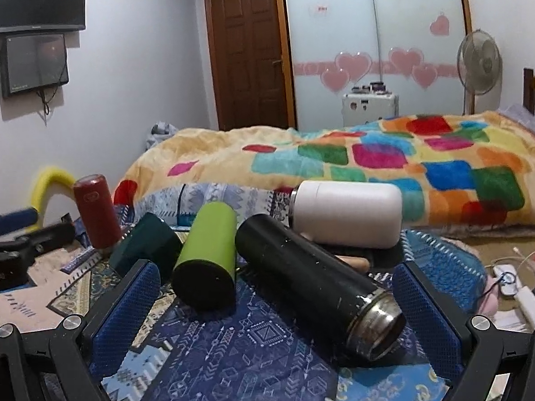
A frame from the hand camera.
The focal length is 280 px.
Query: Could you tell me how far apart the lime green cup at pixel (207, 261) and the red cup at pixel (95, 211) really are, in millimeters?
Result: 227 mm.
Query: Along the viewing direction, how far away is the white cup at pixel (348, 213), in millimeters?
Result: 316 mm.
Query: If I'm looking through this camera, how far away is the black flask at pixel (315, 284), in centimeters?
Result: 21.6 cm.
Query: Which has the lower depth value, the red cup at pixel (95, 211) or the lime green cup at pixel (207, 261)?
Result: The lime green cup.
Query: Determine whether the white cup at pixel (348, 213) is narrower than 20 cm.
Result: Yes.
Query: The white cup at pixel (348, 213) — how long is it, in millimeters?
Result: 136 mm.
